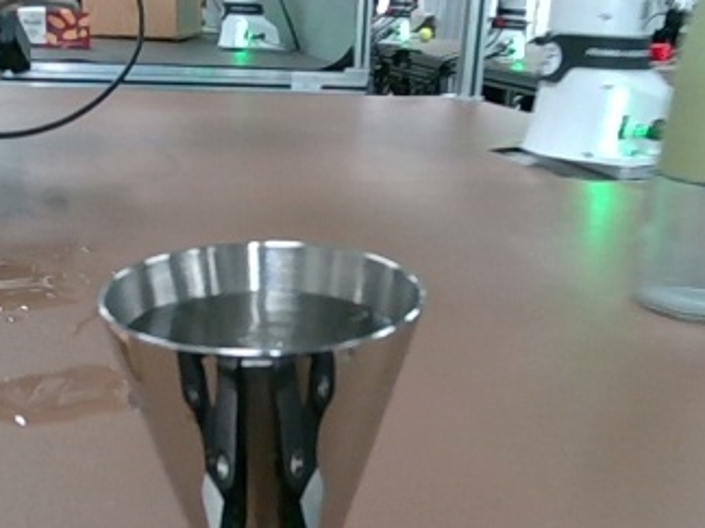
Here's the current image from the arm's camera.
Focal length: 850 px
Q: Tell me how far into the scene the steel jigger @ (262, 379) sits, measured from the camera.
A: about 102 mm
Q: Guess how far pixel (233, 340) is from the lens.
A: about 134 mm
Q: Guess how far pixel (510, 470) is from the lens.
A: about 333 mm
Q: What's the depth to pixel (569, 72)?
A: about 985 mm
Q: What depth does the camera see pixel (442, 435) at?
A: about 357 mm
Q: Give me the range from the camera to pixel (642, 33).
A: about 965 mm
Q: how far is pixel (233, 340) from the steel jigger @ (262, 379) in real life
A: about 33 mm
